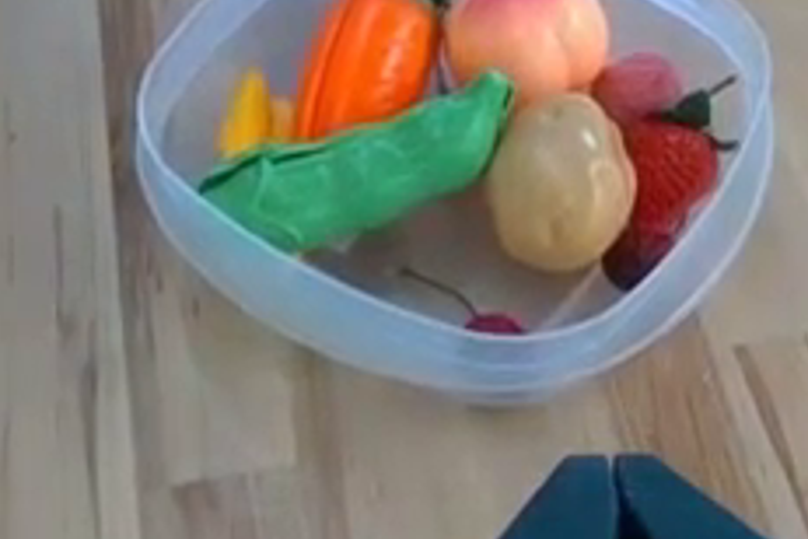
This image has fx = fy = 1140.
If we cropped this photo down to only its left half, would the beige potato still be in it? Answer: no
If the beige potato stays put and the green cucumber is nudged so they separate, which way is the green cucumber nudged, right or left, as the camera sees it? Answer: left
